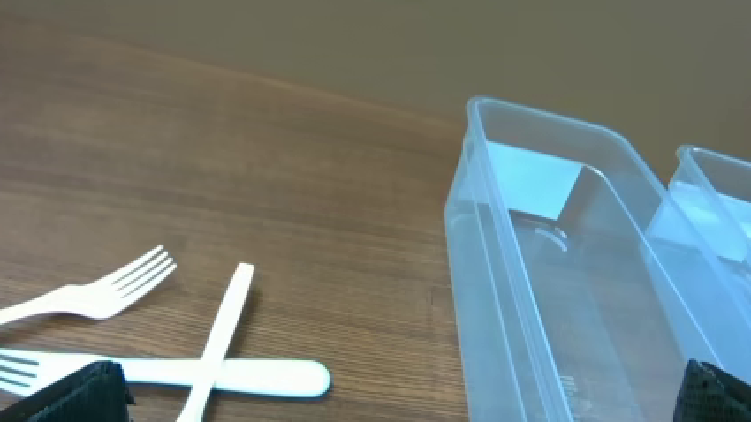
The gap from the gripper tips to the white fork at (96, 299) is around twenty-six centimetres.
